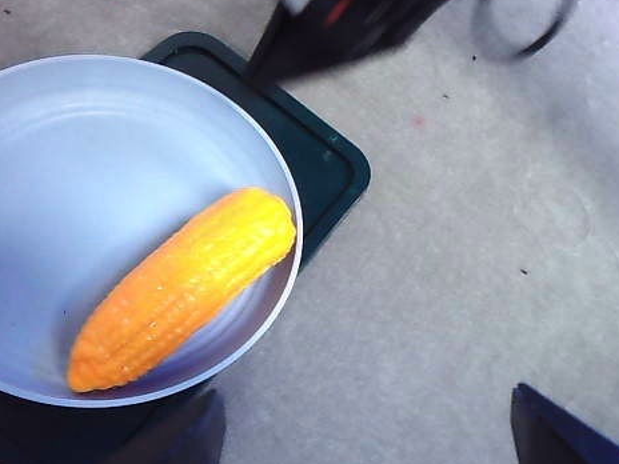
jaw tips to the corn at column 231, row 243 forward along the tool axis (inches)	7
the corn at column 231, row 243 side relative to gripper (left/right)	left
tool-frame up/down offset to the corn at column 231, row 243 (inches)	down: 1
